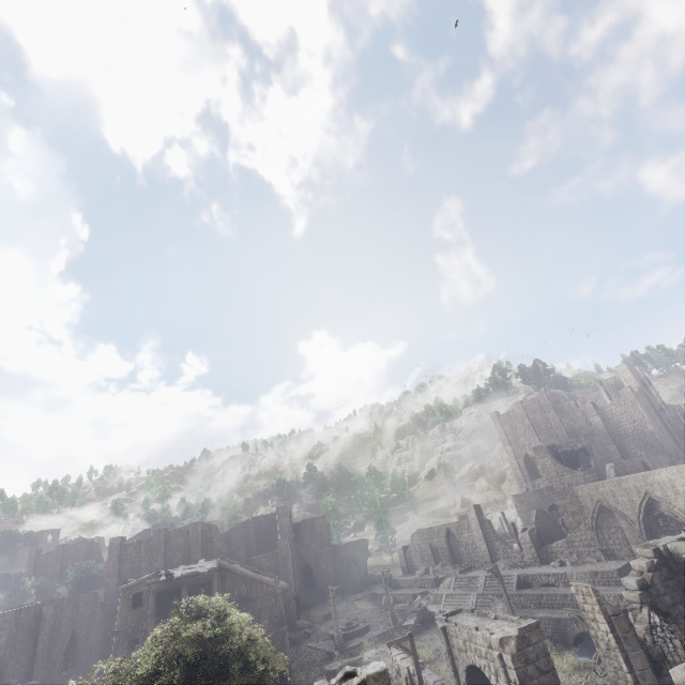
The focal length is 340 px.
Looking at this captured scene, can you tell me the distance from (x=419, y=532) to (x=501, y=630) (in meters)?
32.8

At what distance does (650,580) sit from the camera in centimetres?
1675

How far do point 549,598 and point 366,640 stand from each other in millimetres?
16322

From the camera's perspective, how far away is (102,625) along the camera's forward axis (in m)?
36.1

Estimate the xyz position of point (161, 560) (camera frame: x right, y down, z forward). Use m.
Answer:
(-21.09, 25.32, 39.81)

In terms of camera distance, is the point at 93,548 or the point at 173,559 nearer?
the point at 173,559

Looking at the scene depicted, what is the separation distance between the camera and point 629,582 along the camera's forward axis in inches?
661

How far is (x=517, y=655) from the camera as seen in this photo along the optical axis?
15.0 metres

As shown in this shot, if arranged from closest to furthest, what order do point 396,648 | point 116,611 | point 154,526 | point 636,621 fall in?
point 636,621 → point 396,648 → point 116,611 → point 154,526

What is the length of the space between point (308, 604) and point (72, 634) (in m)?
27.3

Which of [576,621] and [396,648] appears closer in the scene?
[576,621]

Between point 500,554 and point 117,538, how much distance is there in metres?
44.0

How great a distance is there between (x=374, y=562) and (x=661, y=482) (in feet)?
171

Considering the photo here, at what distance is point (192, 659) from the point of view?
1391 centimetres

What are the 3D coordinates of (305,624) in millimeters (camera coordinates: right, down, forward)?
(-4147, 31677, 38469)

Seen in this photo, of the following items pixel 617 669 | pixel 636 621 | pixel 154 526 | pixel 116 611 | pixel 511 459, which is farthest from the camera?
pixel 154 526

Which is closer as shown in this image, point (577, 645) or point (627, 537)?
point (577, 645)

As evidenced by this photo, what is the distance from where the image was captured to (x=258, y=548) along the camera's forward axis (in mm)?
48844

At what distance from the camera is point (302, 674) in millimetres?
27359

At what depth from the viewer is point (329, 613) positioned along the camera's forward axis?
4062 centimetres

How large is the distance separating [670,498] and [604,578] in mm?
7925

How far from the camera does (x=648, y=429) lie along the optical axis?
4284cm

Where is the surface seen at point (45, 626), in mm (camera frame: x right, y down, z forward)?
(-25365, 24268, 29250)
